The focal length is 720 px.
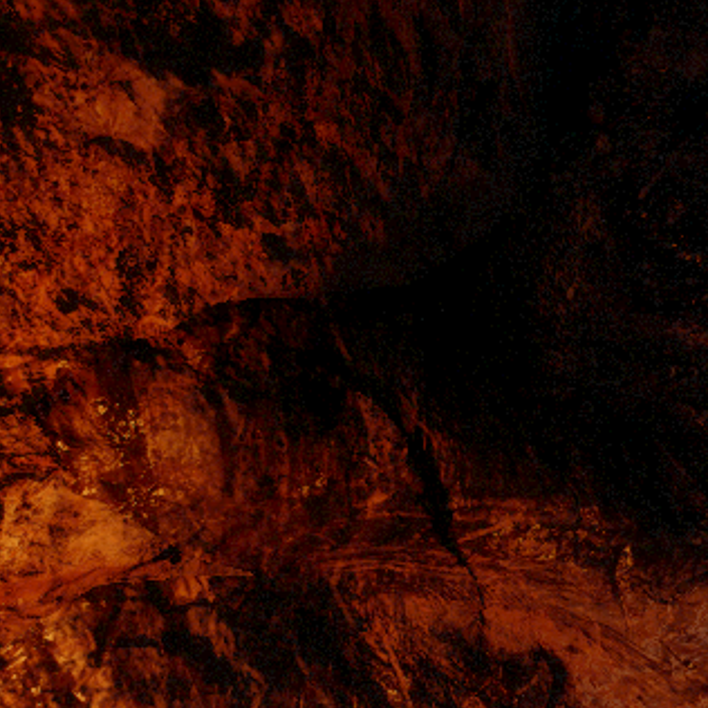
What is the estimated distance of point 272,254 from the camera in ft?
5.99

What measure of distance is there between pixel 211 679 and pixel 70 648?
1.50 feet

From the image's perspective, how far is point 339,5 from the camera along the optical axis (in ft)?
5.69

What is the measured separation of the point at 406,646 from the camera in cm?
253

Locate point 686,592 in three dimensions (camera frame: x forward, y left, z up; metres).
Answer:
(2.10, -1.07, -0.77)

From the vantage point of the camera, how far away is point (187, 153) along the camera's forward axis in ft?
5.42

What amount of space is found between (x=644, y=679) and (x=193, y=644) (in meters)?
1.51

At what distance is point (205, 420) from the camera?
71.6 inches

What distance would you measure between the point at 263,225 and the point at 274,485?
69 cm

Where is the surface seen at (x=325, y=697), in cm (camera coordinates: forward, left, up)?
(242, 9, -121)

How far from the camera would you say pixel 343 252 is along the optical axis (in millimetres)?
1945

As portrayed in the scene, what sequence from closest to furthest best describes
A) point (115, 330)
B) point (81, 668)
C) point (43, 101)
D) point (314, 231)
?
point (43, 101), point (115, 330), point (314, 231), point (81, 668)

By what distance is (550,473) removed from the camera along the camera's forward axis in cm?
222

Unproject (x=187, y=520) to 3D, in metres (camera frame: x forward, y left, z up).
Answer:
(2.04, 0.45, -0.48)

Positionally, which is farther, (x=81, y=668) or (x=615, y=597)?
(x=615, y=597)

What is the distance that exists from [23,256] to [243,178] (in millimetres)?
480

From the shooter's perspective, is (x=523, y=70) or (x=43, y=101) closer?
(x=43, y=101)

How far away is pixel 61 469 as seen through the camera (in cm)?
180

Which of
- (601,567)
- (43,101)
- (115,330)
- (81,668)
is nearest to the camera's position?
(43,101)

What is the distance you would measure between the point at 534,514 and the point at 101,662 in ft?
4.42

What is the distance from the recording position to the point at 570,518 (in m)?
2.19

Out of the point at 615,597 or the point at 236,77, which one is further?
the point at 615,597

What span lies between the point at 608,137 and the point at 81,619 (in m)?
2.25
